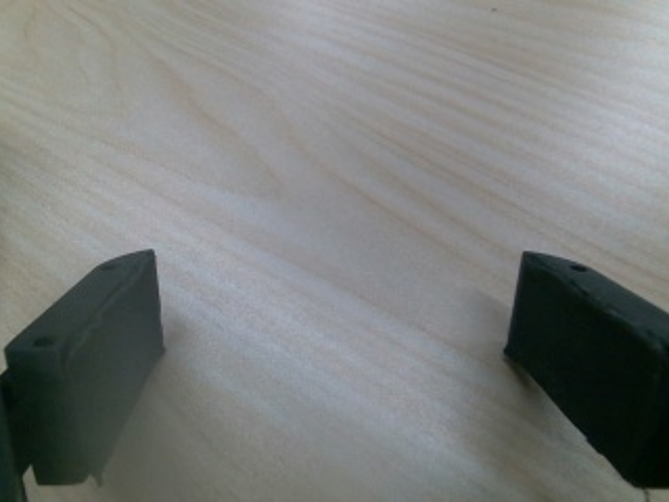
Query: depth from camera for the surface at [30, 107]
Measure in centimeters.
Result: 13.1 cm or so.
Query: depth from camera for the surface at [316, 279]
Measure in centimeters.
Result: 11.0 cm or so.
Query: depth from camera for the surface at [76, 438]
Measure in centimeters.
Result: 5.8 cm or so.
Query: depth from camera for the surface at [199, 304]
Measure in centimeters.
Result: 10.5 cm or so.
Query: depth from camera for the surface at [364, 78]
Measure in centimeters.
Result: 14.5 cm or so.
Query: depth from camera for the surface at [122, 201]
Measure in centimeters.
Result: 11.7 cm or so.
